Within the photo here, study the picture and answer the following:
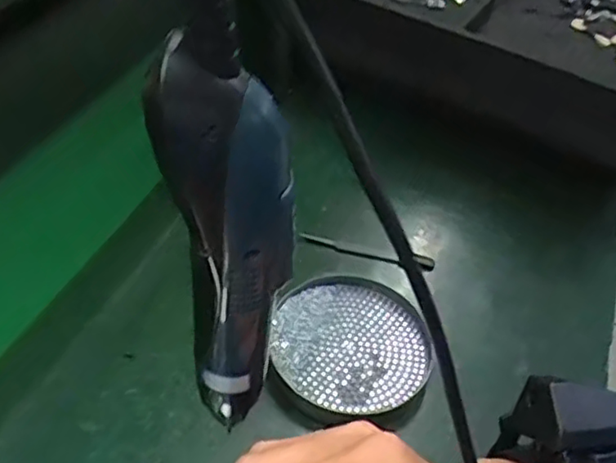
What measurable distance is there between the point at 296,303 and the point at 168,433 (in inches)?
4.95

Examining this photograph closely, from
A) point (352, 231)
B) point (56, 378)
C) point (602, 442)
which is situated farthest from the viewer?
point (352, 231)

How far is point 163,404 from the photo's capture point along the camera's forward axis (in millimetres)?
415

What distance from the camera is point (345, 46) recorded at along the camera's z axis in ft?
2.096

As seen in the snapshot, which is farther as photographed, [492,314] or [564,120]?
[564,120]

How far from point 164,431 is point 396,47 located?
1.249ft

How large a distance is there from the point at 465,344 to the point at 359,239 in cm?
12.5

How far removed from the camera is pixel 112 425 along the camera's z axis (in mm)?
408

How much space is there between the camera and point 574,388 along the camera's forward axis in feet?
0.988

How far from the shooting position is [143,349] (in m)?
0.439

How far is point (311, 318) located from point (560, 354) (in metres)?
0.201

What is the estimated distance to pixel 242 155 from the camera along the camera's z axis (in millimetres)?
196

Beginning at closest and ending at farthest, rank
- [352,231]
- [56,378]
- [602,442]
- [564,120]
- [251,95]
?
[251,95] → [602,442] → [56,378] → [352,231] → [564,120]

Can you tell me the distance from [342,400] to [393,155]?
14.50 inches

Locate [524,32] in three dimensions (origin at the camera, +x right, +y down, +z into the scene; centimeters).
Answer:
(23.2, -21.3, 68.9)

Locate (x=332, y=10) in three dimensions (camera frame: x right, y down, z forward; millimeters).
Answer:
(24, -209, 611)

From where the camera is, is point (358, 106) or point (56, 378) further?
point (358, 106)

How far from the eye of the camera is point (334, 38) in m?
0.640

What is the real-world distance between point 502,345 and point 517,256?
0.081 meters

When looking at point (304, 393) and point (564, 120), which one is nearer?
point (304, 393)

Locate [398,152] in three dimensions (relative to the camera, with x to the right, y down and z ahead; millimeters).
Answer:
(101, -88, 718)

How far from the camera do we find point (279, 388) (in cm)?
42.3

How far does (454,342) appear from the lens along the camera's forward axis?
1.739 ft
